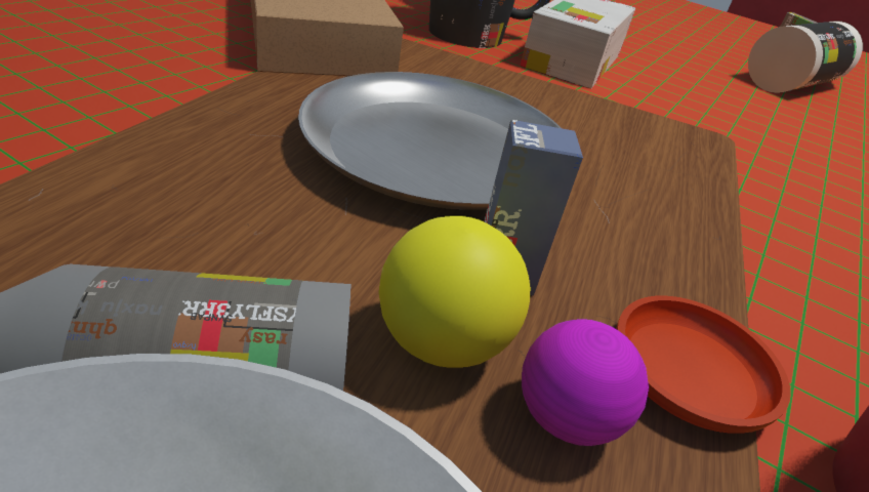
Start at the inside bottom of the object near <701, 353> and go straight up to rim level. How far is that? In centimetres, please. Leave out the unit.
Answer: 1.0
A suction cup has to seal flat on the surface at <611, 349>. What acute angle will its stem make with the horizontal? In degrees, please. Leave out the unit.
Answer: 80
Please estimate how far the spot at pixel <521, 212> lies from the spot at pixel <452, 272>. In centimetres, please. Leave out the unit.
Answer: 6.2
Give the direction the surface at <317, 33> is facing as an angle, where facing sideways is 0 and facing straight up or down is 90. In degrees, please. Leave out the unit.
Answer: 0
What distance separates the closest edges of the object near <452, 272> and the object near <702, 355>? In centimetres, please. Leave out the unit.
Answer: 4.5
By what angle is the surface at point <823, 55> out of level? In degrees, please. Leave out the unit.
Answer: 65
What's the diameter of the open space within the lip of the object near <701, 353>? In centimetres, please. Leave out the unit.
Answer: 6.3
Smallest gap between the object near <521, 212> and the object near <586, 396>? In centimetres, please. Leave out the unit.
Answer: 4.5
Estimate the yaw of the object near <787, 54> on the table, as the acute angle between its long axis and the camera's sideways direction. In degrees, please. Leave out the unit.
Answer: 36
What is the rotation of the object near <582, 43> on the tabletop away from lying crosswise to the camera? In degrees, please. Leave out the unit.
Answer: 64
